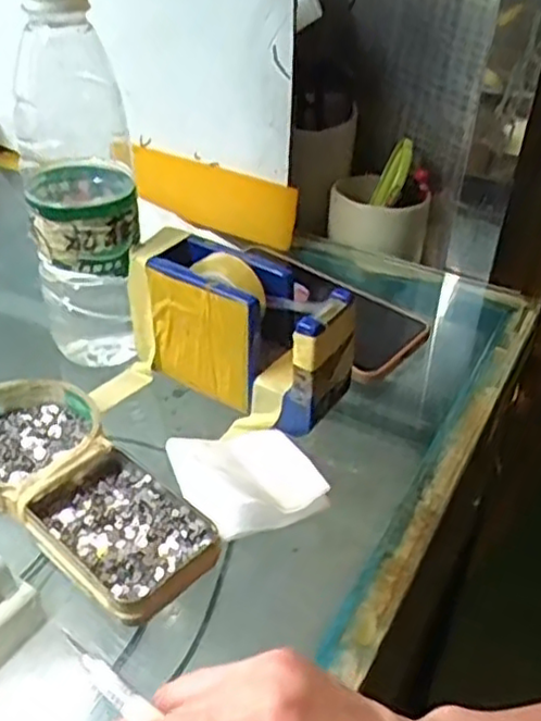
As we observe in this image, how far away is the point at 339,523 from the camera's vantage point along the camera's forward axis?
2.081ft

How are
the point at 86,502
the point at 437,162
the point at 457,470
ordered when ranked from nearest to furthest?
the point at 86,502 < the point at 457,470 < the point at 437,162

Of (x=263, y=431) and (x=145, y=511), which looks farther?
(x=263, y=431)

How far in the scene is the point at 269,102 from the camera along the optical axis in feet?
1.83

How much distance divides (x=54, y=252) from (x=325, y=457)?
33.3cm

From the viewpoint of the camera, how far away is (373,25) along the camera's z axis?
62.9 centimetres

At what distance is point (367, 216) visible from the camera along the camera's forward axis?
600mm

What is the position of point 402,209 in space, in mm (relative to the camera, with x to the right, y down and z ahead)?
(109, -124, 599)

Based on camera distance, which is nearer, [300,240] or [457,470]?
[457,470]

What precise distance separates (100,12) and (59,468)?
39.8 centimetres

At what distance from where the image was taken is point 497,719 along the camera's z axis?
27.4cm

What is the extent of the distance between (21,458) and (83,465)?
0.04 meters

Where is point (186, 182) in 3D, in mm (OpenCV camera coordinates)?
(-73, -155, 634)

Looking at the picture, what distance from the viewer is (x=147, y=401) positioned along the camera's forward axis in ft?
2.24

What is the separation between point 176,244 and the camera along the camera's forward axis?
44.3 cm

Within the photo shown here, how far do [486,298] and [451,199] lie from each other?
120 mm

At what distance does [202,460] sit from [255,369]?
2.74 inches

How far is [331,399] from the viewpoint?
42.4 centimetres

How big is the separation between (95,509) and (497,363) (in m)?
0.28

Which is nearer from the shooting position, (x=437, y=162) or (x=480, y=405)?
(x=480, y=405)

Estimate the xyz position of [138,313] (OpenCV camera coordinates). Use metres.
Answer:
(-0.081, -0.029, 0.448)

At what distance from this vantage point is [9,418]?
43.1 cm

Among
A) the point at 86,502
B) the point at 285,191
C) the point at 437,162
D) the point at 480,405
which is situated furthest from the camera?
the point at 437,162
